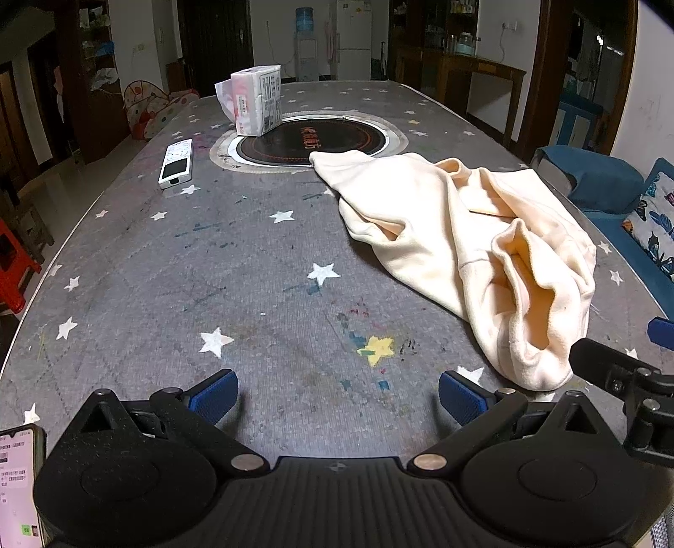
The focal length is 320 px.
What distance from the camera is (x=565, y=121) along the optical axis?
198.5 centimetres

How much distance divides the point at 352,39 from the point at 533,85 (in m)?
2.807

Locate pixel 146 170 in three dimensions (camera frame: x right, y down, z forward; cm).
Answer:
(-31.5, -20.5, 41.1)

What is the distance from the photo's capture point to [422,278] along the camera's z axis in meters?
0.221

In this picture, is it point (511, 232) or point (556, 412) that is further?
point (511, 232)

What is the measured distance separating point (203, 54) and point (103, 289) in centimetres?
478.0

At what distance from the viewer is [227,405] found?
0.127 metres

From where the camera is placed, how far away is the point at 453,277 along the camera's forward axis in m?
0.217

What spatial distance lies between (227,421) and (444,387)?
0.388 ft

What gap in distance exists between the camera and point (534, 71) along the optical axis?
153.5 centimetres

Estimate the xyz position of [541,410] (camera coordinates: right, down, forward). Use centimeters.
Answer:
(6.6, 3.7, 8.2)

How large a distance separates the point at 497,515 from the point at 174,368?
19.7cm

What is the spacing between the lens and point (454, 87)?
2475 millimetres

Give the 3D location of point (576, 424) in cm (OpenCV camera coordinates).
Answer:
(7.4, 4.0, 7.0)

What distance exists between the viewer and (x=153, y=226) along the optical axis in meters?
0.292

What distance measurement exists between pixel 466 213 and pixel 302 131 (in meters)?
0.374

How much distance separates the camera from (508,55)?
1.697m

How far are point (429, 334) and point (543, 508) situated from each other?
0.538 feet

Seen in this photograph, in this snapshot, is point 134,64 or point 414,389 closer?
point 414,389

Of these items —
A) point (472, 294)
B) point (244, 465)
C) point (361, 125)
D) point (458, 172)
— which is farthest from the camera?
point (361, 125)

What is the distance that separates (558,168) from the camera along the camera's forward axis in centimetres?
90.6

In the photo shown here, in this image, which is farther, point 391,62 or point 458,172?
point 391,62

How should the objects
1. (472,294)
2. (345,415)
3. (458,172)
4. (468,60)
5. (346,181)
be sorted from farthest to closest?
(468,60) → (346,181) → (458,172) → (472,294) → (345,415)
